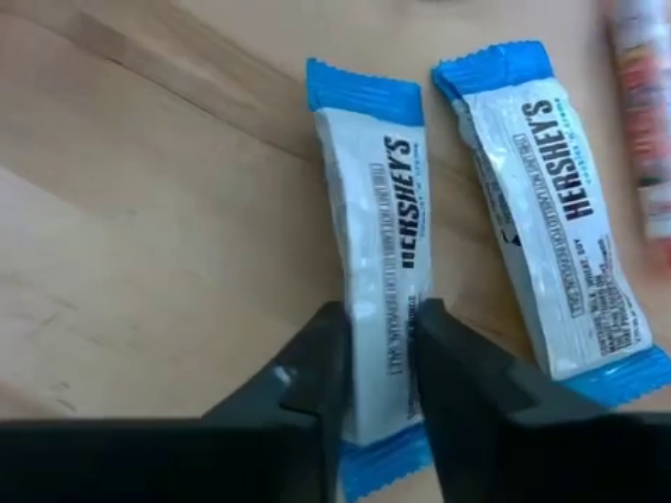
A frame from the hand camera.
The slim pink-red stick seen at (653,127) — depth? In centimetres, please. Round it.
9 centimetres
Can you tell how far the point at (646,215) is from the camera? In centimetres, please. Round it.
9 centimetres
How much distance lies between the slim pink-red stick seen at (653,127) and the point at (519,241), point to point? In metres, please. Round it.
0.04 metres
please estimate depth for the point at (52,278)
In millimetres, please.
89 millimetres
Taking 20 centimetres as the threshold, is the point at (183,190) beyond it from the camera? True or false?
false
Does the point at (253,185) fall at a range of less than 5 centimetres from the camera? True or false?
false
